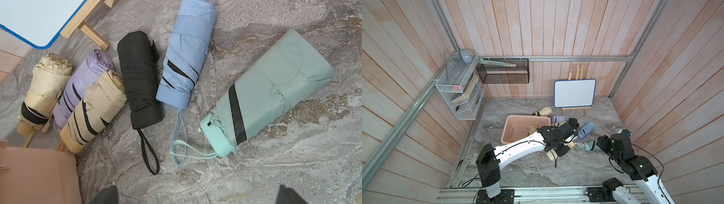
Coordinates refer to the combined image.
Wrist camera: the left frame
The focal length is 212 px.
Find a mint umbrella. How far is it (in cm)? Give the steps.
Location: (268, 90)
Edge pixels: (212, 146), (315, 49)
Size in pixels = sqrt((315 - 212)**2 + (146 - 49)**2) = 141 px
True size ~ 16.3 cm
Distance from the camera = focal length * true size / size in pixels = 212 * 16.3 / 141 = 24.5 cm
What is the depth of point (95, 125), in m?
0.371
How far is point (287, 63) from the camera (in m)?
0.244
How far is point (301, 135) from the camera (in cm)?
25.5
